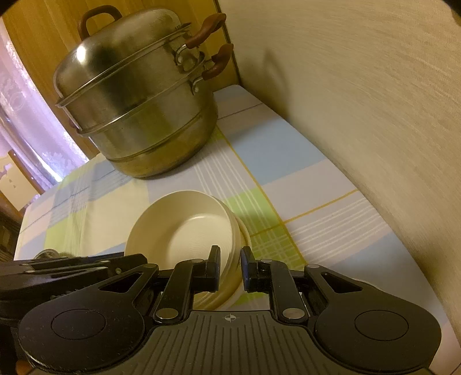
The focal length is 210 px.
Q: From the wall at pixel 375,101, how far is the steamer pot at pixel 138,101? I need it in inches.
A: 12.0 inches
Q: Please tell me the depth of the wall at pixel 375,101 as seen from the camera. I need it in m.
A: 0.173 meters
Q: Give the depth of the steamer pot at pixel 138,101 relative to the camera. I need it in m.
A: 0.270 meters
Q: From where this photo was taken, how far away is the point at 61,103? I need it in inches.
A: 9.8 inches
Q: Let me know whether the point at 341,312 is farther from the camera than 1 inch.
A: yes
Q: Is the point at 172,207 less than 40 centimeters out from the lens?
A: yes
